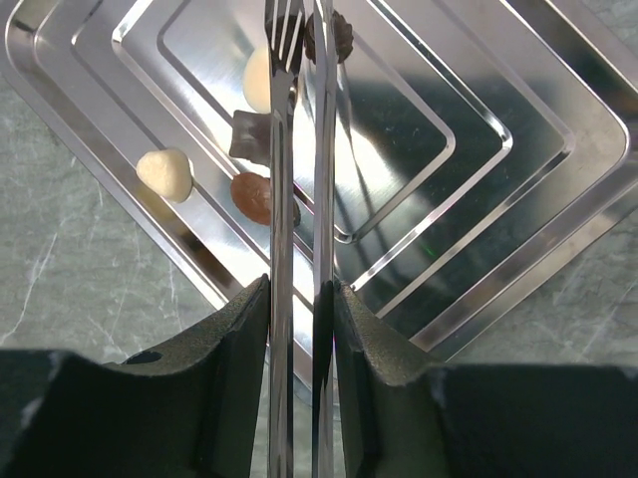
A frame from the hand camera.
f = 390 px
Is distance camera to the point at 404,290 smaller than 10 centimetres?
nope
